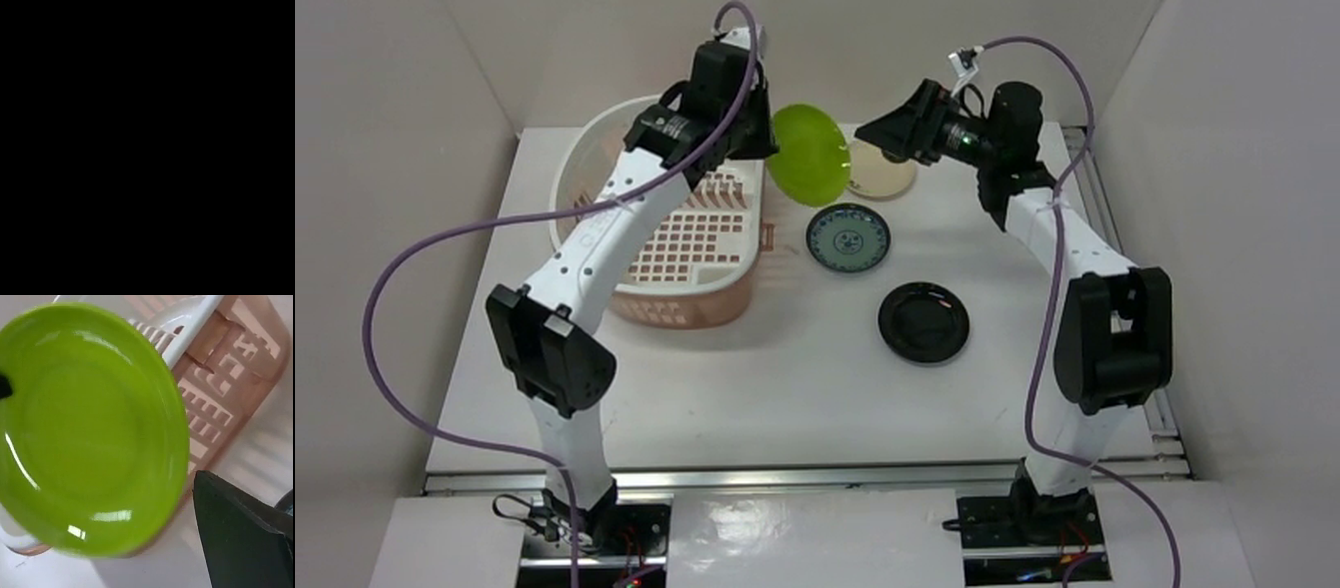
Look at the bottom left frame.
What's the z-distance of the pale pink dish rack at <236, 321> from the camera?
~346 millimetres

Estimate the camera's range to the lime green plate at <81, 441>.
~233 millimetres

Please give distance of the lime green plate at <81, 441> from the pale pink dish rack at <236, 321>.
~191 millimetres

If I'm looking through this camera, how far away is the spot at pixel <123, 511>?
~225 millimetres

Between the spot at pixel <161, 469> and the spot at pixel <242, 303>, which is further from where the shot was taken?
the spot at pixel <242, 303>

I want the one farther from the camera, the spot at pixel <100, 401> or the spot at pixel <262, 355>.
the spot at pixel <262, 355>

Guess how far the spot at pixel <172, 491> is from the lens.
~202 millimetres

